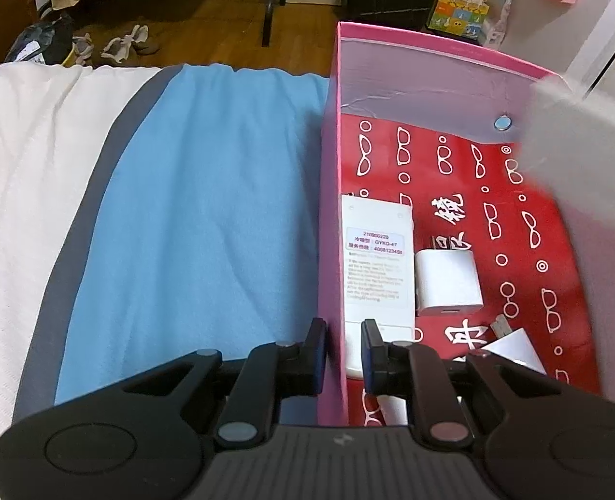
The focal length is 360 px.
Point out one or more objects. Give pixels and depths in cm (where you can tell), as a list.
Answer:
- white plug adapter (518, 346): 19.0 cm
- pink box (329, 215)
- white remote (375, 253): 21.4 cm
- white charger cube (448, 282): 21.1 cm
- blue towel (201, 215): 25.7 cm

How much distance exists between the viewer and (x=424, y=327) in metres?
0.213

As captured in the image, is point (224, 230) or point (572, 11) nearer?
point (224, 230)

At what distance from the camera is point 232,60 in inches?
41.22

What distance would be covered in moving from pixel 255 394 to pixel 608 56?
1.512 metres

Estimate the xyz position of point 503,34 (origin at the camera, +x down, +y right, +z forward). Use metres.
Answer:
(-1.030, 0.902, 1.297)

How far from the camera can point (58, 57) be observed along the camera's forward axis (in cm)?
60.1

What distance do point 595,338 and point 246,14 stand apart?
150.7cm

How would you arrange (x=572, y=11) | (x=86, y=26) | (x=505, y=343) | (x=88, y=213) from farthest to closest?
(x=86, y=26), (x=572, y=11), (x=88, y=213), (x=505, y=343)

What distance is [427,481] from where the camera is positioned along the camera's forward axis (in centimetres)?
4.7

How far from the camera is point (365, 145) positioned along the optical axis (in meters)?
0.280

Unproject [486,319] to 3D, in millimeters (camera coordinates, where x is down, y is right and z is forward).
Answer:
(47, 117, 215)

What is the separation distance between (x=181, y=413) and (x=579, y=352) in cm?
26.3

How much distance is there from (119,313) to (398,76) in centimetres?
27.0

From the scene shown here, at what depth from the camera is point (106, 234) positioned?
0.785ft

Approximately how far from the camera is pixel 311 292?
238mm

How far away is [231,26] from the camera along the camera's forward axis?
1.154m

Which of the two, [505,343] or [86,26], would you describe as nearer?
[505,343]
